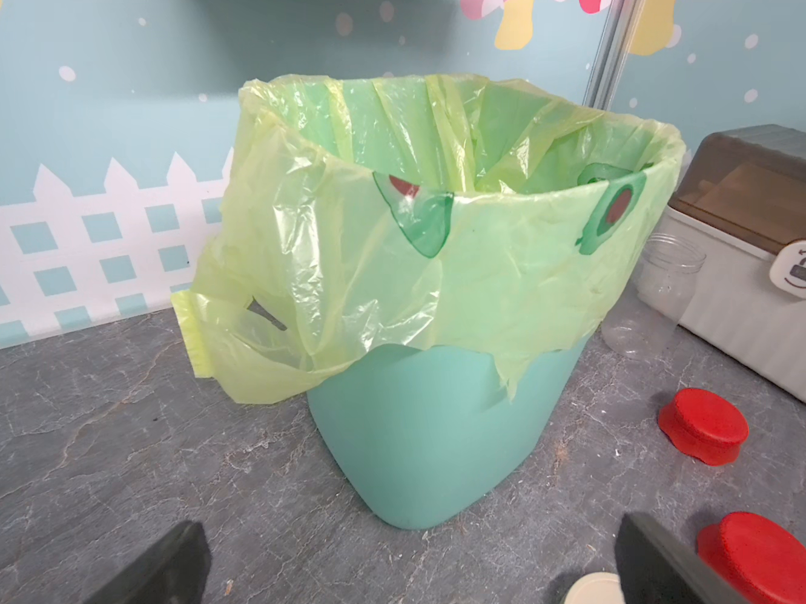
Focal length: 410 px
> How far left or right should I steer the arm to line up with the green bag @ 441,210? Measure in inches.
right: 0.4 in
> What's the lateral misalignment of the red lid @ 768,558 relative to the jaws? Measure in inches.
right: 10.1 in
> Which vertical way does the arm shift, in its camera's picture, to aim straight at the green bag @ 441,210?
up
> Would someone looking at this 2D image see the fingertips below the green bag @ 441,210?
yes
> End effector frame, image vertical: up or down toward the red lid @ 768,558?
down
